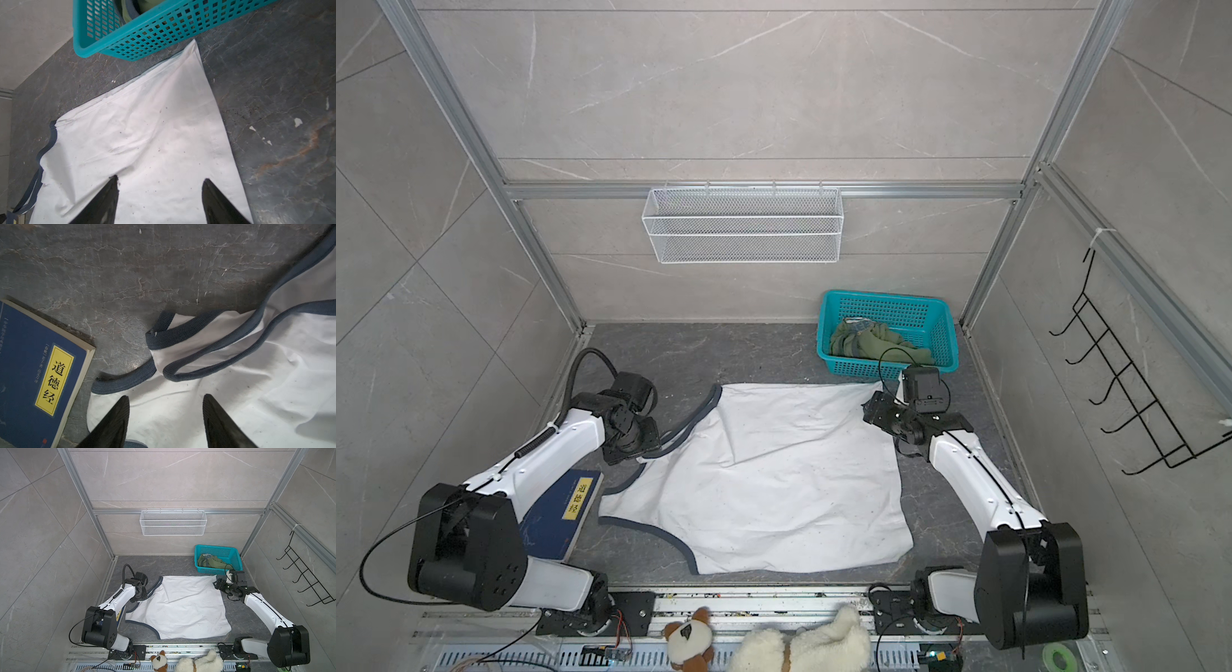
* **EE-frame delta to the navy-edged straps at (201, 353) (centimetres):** right by 4.1, then up by 0.3, then forward by 5.7
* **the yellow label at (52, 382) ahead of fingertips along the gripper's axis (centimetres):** 6.4
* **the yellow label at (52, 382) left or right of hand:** left
